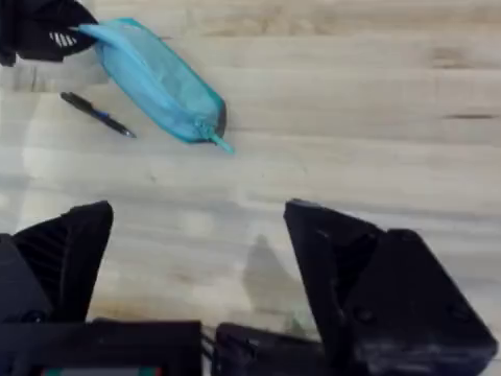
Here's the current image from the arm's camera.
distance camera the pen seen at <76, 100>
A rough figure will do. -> 58 centimeters
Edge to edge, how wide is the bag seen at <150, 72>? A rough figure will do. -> 8 centimeters
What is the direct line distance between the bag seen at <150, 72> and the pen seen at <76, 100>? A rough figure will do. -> 18 centimeters
